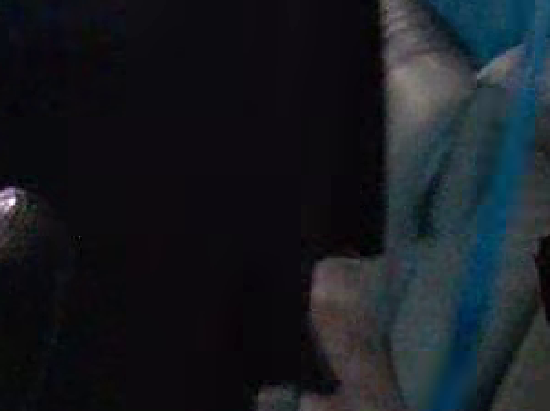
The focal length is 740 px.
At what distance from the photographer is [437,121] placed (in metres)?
0.843

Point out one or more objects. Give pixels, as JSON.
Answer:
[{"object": "black garment", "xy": [189, 95]}]

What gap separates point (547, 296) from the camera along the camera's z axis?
0.101 meters

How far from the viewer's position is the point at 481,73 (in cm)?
75.7

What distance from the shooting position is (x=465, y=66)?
866mm

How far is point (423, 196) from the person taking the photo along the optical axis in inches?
34.99

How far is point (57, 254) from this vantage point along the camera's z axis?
0.305 feet

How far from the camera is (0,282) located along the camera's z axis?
75 millimetres
